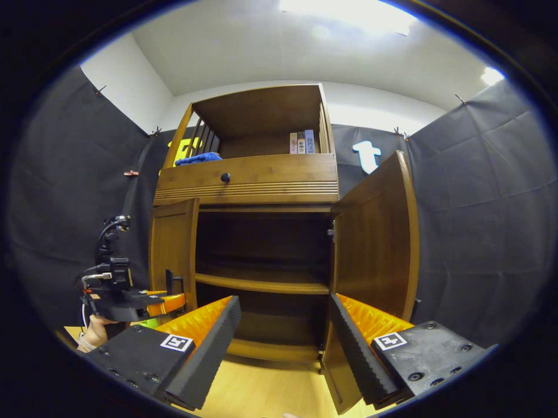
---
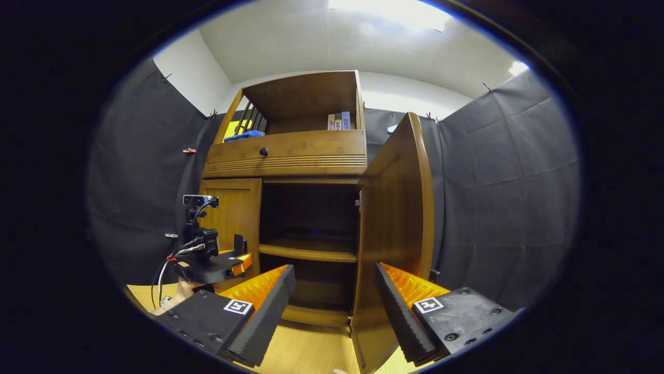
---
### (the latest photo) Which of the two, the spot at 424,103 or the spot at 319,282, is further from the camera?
The spot at 424,103.

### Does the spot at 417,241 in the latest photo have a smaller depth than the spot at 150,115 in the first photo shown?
Yes.

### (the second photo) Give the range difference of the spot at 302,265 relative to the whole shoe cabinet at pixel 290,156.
~26.8 centimetres.

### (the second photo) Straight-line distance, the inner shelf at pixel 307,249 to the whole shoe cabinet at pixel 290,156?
~32.4 centimetres.

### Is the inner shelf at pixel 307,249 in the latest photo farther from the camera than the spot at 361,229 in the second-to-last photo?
Yes.

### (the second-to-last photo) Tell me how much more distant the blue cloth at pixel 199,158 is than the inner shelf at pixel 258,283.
~10.0 centimetres.

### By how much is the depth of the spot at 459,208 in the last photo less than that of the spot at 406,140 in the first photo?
25.2 centimetres.

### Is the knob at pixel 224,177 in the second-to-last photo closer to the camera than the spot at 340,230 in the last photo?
Yes.

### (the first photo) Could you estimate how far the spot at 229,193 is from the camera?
~48.9 centimetres.

